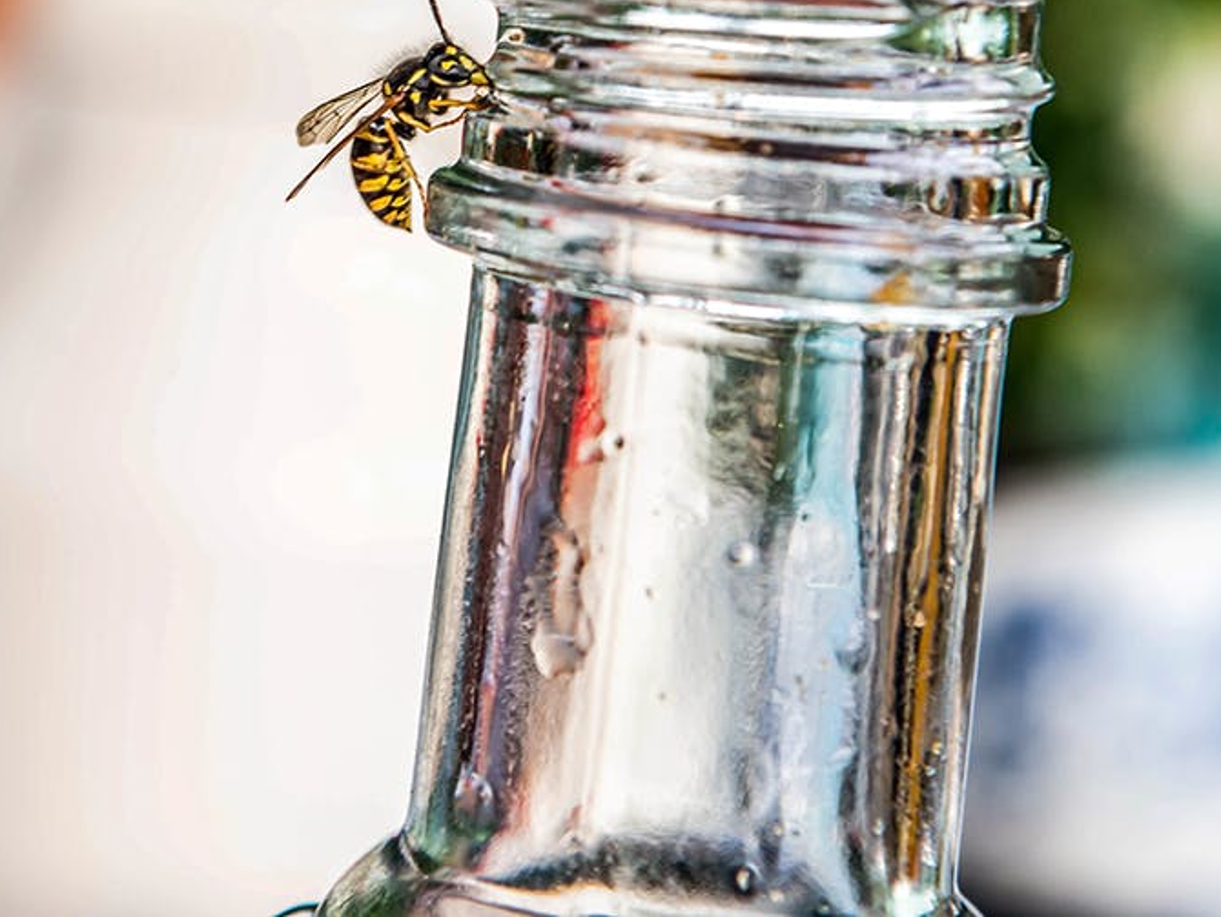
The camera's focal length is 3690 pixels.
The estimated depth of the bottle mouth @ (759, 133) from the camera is 17 cm.
